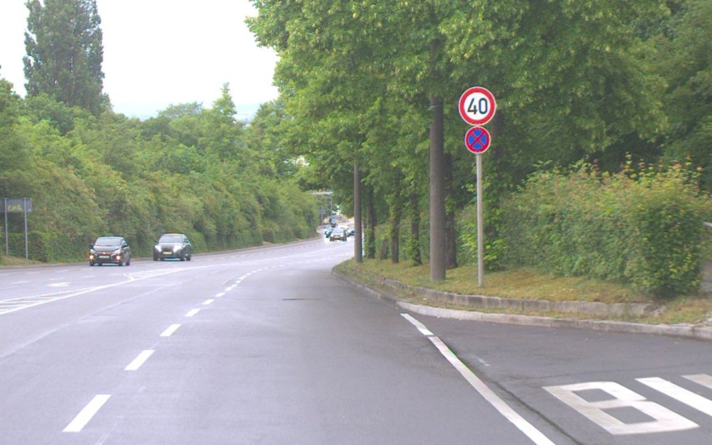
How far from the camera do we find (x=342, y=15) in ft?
114

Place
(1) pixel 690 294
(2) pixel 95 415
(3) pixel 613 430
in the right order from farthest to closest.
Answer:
(1) pixel 690 294
(2) pixel 95 415
(3) pixel 613 430

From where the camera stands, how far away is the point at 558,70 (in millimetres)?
34541

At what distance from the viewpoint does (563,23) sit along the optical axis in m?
35.0

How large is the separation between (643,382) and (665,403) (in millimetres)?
2033

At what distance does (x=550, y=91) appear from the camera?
34253 millimetres

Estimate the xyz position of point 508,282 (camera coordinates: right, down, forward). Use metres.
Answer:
(2.50, 0.97, 34.40)

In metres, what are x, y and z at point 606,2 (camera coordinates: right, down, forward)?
(3.95, -3.45, 33.34)

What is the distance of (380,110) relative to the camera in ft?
161

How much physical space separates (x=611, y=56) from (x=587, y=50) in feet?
1.78

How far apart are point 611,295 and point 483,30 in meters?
7.59

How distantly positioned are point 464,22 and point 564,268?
4.46 m

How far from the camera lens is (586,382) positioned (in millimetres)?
18867

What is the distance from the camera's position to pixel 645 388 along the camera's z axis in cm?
1769

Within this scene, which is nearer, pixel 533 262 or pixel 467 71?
pixel 467 71

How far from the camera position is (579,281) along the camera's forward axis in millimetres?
31131

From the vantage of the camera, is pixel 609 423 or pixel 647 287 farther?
pixel 647 287

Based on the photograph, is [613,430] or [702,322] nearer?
[613,430]

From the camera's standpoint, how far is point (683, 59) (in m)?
39.2

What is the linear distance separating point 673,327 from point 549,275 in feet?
34.4

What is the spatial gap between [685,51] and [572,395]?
22088mm

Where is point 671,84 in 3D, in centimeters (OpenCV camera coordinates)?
(547, -236, 3655)

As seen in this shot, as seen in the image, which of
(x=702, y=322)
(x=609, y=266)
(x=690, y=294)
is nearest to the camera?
(x=702, y=322)
